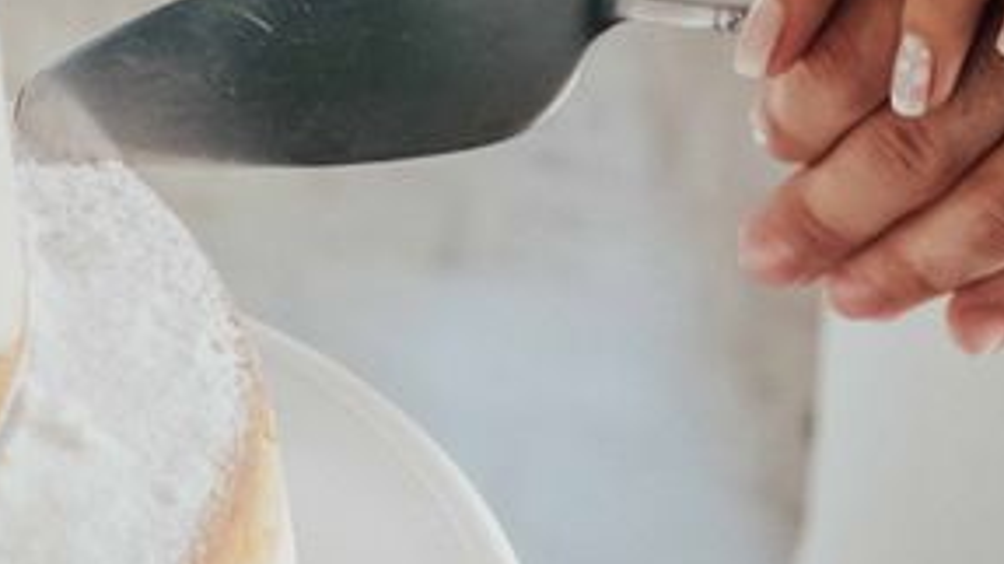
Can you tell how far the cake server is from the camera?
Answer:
around 33.5 inches
